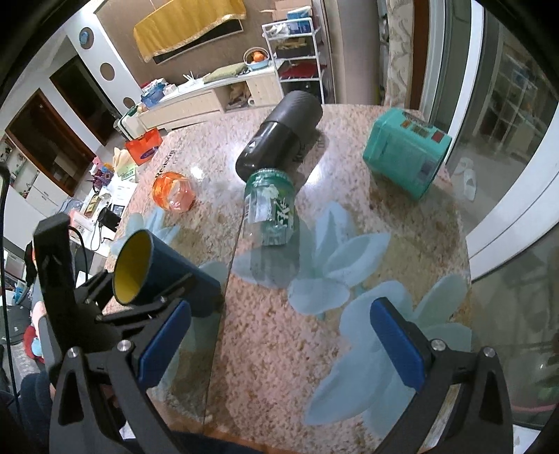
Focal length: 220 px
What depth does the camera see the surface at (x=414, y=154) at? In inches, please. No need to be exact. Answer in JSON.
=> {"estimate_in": 7}
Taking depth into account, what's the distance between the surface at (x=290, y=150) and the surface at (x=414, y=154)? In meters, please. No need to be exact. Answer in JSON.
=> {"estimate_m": 0.17}
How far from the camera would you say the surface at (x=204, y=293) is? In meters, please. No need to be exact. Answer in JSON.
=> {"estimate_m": 0.22}
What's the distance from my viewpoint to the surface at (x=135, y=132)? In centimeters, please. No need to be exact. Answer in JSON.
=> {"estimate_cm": 194}
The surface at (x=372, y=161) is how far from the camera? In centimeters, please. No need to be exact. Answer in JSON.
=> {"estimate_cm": 24}
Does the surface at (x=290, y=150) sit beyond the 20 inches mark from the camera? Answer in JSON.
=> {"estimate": false}
